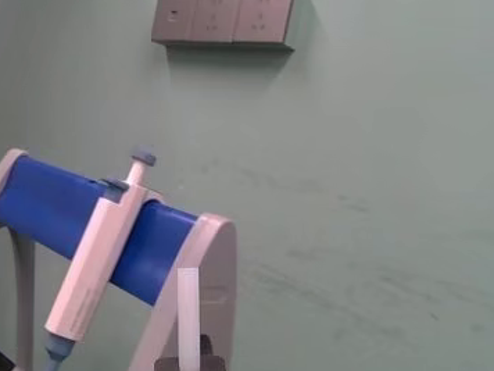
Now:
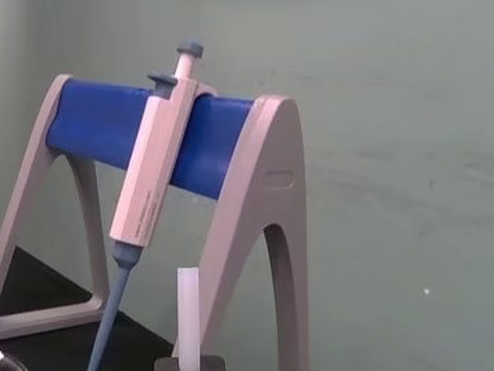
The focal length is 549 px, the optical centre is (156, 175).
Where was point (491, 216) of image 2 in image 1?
[399, 327]
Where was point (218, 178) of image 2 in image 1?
[156, 285]
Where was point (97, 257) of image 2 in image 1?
[25, 329]
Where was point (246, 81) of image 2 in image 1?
[191, 165]
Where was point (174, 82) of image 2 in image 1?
[125, 188]
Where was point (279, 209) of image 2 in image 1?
[210, 321]
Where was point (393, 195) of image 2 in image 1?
[314, 295]
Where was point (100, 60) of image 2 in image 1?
[51, 121]
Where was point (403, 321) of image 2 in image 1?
out of view
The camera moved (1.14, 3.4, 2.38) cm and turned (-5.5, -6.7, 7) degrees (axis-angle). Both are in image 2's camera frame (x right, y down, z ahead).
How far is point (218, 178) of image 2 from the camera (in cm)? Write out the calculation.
In image 1: (156, 285)
Lens distortion: small
With the camera's turn undone = (156, 285) rotated by (5.5, 6.7, -7) degrees = (230, 227)
Disparity in y = 227 - 178 = 49 px
Pixels from centre = 227 - 175 = 52 px
Depth = (focal length * move down - pixels from centre * move ahead) / disparity = (549 * 3.4 - 52 * 2.38) / 49 = (1866.6 - 123.76) / 49 = 1742.84 / 49 = 35.6 cm
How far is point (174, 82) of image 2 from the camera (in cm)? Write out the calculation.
In image 1: (125, 188)
Lens distortion: small
With the camera's turn undone = (125, 188) rotated by (5.5, 6.7, -7) degrees = (188, 135)
Disparity in y = 135 - 82 = 53 px
Pixels from centre = 135 - 175 = -40 px
Depth = (focal length * move down - pixels from centre * move ahead) / disparity = (549 * 3.4 - (-40) * 2.38) / 53 = (1866.6 - (-95.2)) / 53 = 1961.8 / 53 = 37.0 cm
